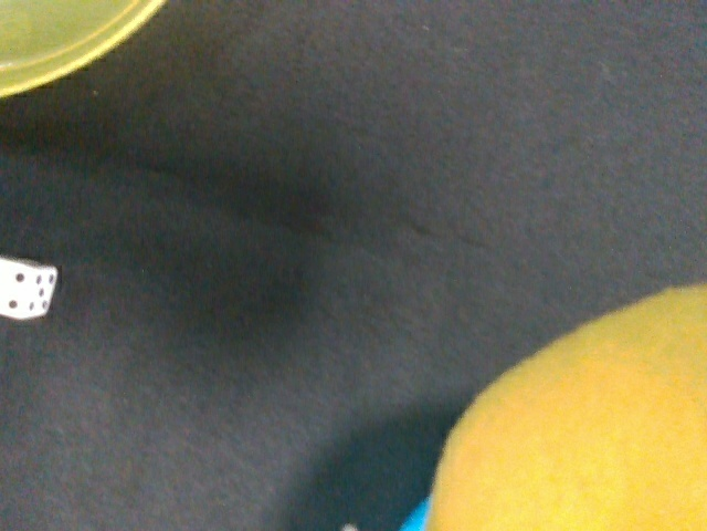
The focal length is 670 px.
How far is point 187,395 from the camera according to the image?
221mm

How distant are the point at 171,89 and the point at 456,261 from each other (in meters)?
0.108

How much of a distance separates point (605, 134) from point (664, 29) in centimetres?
3.8

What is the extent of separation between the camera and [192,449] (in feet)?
0.727

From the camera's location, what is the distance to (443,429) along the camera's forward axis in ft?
0.721

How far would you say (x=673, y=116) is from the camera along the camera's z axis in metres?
0.217

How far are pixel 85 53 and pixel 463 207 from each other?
126 millimetres

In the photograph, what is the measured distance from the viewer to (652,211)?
217 mm

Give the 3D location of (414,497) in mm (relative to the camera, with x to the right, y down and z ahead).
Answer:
(20, 75, 220)

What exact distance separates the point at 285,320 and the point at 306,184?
0.045 metres

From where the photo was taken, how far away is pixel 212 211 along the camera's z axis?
0.721 ft

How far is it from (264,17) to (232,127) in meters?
0.037

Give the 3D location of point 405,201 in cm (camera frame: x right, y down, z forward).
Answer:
(1.7, -2.1, 21.9)

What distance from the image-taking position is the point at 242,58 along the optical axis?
0.718 ft

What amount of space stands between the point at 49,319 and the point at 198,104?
85 millimetres

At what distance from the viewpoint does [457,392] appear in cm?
22.0

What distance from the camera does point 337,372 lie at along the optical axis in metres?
0.220

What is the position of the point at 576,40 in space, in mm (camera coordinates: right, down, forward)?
(71, -72, 217)
